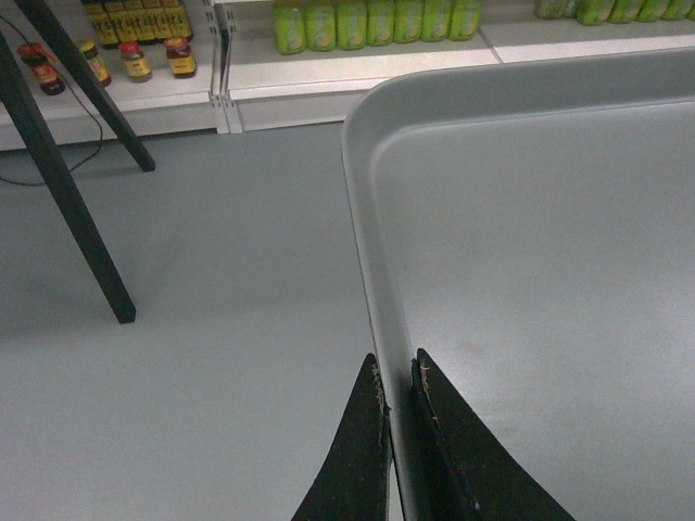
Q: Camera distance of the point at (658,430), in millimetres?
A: 97 millimetres, roughly.
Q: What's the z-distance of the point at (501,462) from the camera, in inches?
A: Estimated at 2.6 inches.
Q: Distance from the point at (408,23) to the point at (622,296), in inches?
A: Best guess: 60.6 inches.
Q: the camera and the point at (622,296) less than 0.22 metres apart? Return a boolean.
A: True
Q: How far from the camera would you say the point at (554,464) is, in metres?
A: Roughly 0.093 metres from the viewpoint.
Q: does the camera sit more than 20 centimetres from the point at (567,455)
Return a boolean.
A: False
